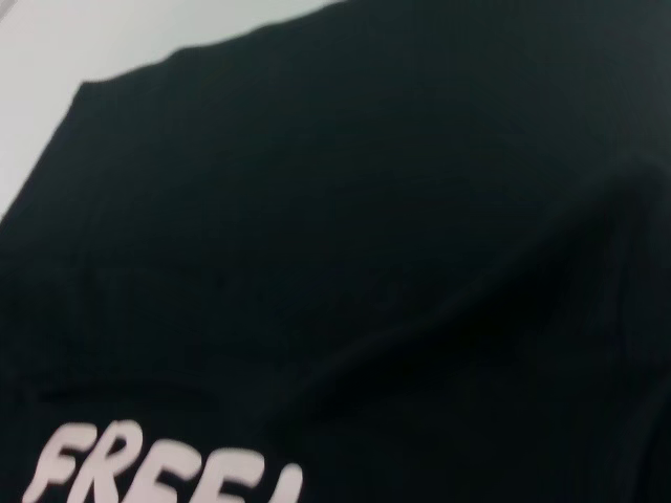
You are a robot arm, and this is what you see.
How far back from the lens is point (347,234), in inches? 14.5
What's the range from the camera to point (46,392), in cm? 39.4
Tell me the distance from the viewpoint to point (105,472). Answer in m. 0.335
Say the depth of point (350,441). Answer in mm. 285
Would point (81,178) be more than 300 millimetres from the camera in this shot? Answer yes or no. yes
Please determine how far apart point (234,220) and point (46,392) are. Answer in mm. 156
